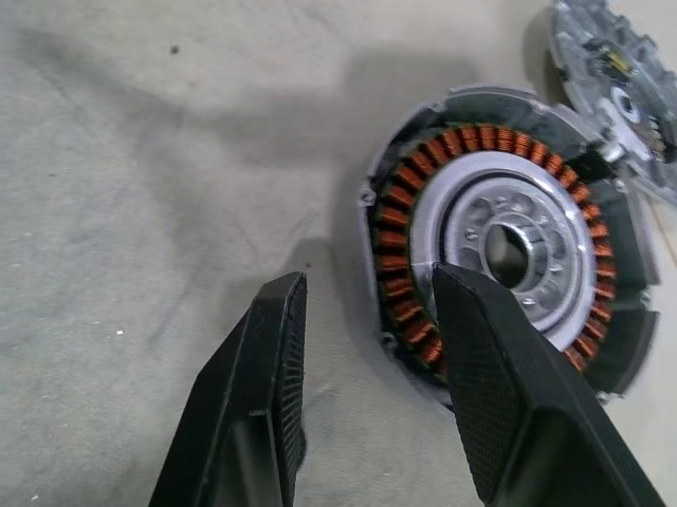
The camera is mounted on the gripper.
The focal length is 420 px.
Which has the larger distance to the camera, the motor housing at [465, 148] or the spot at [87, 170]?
the motor housing at [465, 148]
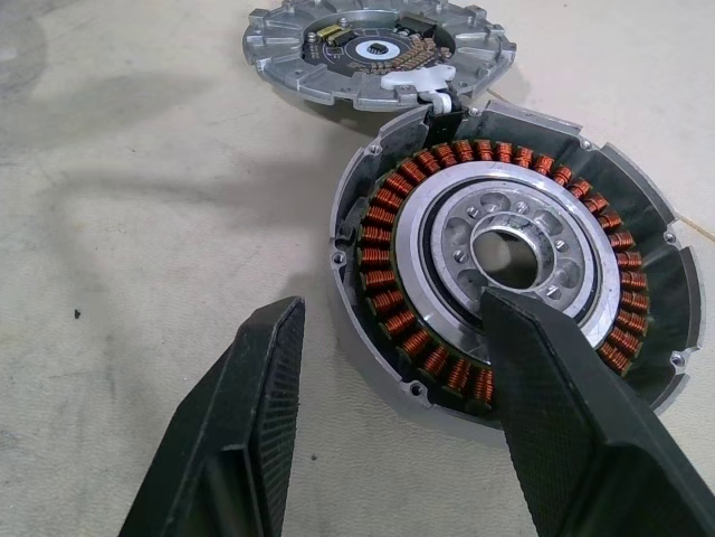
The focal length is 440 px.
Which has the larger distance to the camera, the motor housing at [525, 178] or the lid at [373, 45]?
the lid
